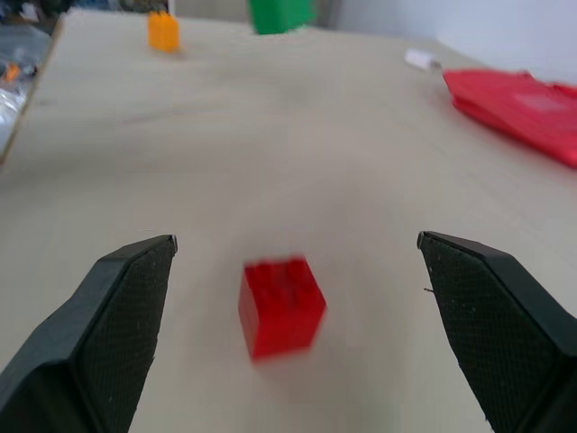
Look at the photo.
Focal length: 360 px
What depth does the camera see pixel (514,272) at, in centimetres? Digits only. 7.0
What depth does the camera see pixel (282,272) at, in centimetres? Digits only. 16.5
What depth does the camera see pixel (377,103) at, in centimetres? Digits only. 46.5
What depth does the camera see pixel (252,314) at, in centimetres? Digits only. 15.7
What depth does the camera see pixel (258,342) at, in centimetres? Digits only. 15.8
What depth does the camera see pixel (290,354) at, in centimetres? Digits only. 17.4
